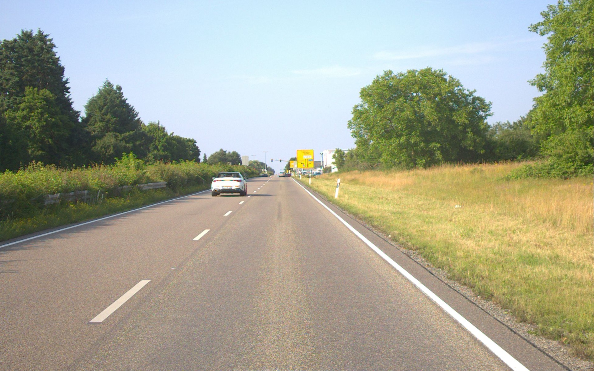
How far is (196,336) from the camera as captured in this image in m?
9.49

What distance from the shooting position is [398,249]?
20.1m

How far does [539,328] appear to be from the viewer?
420 inches

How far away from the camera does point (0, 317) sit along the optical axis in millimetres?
10825

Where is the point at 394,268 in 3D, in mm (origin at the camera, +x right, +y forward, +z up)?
(1526, 16283, -1321)

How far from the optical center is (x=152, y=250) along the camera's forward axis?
19317mm

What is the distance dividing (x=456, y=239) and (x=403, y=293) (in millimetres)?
9620

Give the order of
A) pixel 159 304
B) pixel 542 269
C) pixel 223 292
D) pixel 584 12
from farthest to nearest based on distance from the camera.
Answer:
pixel 584 12, pixel 542 269, pixel 223 292, pixel 159 304

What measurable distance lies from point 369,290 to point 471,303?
5.38ft

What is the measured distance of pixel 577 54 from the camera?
174 ft

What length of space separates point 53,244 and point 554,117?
35.4 metres

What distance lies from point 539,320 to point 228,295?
151 inches

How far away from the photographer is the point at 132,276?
14.8 m

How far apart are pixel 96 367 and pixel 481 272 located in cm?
860

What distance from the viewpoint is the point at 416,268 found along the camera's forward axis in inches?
644

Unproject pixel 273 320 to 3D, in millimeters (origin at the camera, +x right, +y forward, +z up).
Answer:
(-217, 10664, -1386)

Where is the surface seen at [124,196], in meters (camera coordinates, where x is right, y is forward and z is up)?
(-6.78, 42.26, -0.58)

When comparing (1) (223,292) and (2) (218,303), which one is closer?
(2) (218,303)

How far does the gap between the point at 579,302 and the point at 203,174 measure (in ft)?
218

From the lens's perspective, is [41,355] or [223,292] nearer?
[41,355]

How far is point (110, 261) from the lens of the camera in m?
17.2

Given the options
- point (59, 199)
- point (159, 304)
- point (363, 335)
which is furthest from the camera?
point (59, 199)

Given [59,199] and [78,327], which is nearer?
[78,327]
